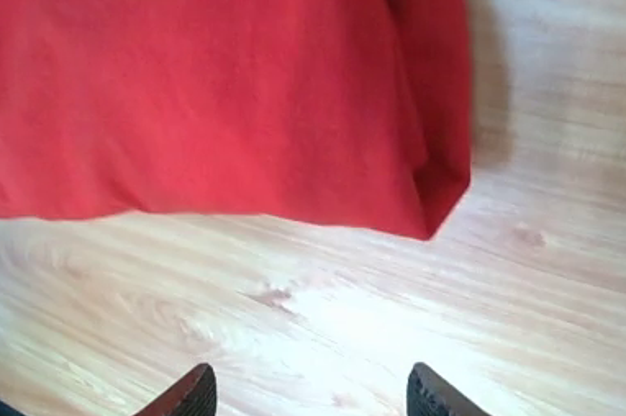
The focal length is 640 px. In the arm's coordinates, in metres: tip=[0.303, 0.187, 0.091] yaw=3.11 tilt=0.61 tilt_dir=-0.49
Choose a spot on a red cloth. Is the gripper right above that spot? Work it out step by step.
Red cloth: pixel (89, 56)
Where the gripper would land: (444, 237)
Error right in the picture: about -0.108 m
Error up in the picture: about 0.051 m
Picture right, in the arm's axes = (cos(yaw), sin(yaw)) = (cos(3.11), sin(3.11)) = (-1.000, 0.032)
Picture up, in the arm's axes = (-sin(yaw), cos(yaw)) = (-0.032, -1.000)
Move = error right * picture right + error up * picture up = -0.108 * (-1.000, 0.032) + 0.051 * (-0.032, -1.000) = (0.106, -0.054) m
Goal = tip + move = (0.303, 0.187) + (0.106, -0.054) = (0.409, 0.133) m
Length of the move = sqrt(0.106^2 + (-0.054)^2) = 0.119 m
Lined up (within 0.02 m)? 0.119 >= 0.02, so no
